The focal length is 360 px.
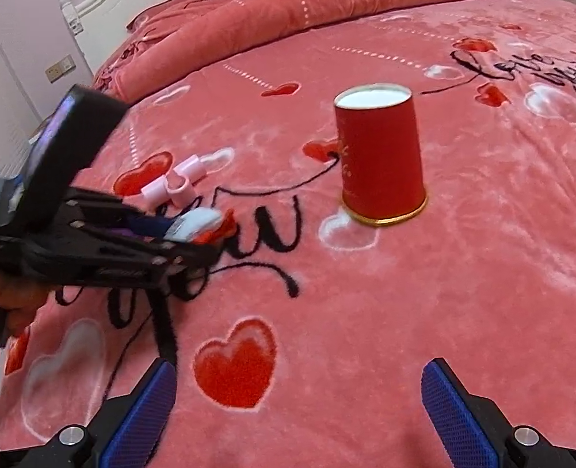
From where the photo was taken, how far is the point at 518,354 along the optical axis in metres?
0.149

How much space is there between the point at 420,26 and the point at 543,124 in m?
0.509

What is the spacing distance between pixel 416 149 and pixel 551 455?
19.7cm

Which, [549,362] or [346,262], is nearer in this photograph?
[549,362]

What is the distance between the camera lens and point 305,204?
0.921 feet

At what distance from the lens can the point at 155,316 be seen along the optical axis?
242 mm

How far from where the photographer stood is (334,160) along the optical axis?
0.317 metres

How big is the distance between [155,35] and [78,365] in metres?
1.063

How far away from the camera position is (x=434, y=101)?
0.364 meters

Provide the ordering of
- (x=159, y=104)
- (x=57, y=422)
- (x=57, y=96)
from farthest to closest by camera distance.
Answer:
(x=57, y=96)
(x=159, y=104)
(x=57, y=422)

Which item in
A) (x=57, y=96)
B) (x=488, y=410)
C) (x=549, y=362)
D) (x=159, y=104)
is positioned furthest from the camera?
(x=57, y=96)

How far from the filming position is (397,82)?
16.73 inches

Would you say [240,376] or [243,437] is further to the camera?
[240,376]

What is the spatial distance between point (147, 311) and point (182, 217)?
77 millimetres

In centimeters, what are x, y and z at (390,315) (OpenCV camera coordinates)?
(5.7, 4.5, 18.8)

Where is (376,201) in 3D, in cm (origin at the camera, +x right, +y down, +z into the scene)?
(5.8, -2.2, 23.1)

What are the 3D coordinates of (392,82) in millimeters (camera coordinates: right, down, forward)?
(136, -202, 426)

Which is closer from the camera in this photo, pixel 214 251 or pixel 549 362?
pixel 549 362

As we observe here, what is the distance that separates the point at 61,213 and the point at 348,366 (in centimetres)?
19.2

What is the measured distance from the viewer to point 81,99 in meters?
0.146

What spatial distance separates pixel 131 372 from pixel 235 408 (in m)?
0.084

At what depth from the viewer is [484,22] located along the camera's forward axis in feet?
2.083

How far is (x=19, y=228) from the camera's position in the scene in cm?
14.9
